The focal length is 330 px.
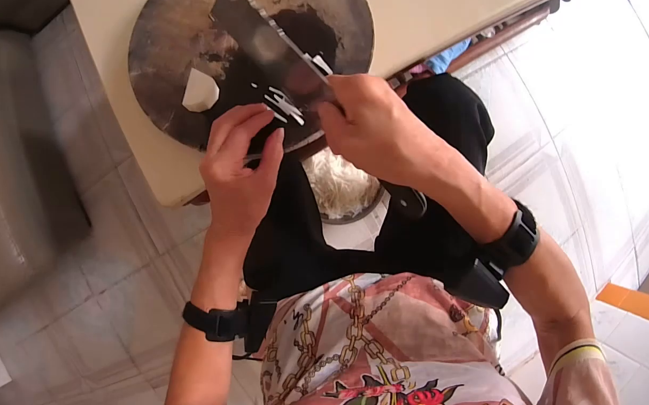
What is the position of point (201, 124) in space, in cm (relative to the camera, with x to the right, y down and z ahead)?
(-13.7, -8.8, 34.4)

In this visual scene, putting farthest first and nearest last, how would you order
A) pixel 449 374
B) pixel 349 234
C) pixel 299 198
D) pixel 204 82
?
pixel 349 234
pixel 299 198
pixel 204 82
pixel 449 374

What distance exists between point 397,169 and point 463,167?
2.02 inches

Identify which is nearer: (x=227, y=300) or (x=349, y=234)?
(x=227, y=300)

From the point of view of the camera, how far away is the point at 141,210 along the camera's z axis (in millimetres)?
861

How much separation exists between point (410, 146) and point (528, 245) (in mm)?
132

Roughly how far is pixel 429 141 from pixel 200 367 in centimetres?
29.9

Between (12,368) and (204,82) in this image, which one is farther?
(12,368)

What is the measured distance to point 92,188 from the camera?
857 mm

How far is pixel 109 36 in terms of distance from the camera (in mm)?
783

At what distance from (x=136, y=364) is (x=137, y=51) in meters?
0.98

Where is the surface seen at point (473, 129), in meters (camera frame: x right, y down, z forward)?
(0.190, -0.089, 0.378)

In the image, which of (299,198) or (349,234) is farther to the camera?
(349,234)

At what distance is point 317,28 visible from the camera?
345 millimetres

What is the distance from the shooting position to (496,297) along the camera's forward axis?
25.6cm

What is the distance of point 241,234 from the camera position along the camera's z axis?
0.32 metres

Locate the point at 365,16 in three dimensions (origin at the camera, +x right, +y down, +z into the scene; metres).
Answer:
(0.056, -0.219, 0.346)

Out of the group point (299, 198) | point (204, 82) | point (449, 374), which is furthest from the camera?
point (299, 198)

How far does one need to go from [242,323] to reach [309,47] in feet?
1.05

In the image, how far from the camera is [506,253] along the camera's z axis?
0.24m

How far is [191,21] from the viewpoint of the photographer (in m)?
0.34

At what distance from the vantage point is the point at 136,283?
863 mm

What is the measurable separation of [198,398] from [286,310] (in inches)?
7.02
